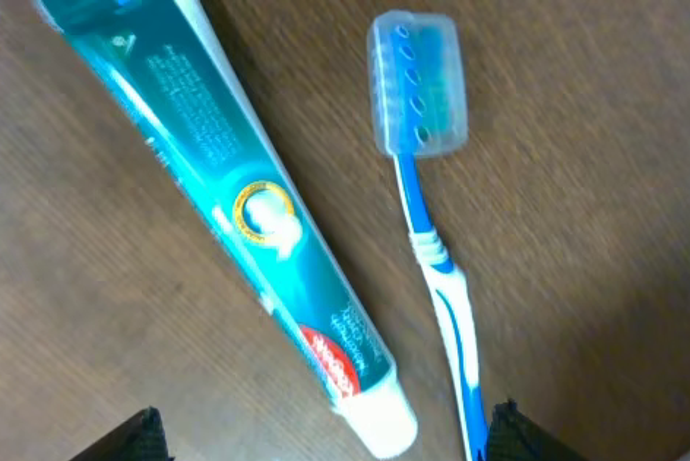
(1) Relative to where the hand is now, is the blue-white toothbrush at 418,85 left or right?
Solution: That's right.
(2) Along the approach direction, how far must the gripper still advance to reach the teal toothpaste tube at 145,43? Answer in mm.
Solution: Estimated 51 millimeters.
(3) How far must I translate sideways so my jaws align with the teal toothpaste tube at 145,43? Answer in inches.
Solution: From here, 1.7 inches to the left.
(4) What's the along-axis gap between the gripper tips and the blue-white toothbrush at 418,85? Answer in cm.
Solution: 6.2 centimeters.
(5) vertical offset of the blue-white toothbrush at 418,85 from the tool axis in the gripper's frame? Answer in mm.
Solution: You'd move 59 millimeters up.
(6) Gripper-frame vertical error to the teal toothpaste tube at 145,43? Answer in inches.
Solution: Move the gripper 2.8 inches up.
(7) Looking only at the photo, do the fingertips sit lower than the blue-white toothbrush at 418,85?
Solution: Yes.
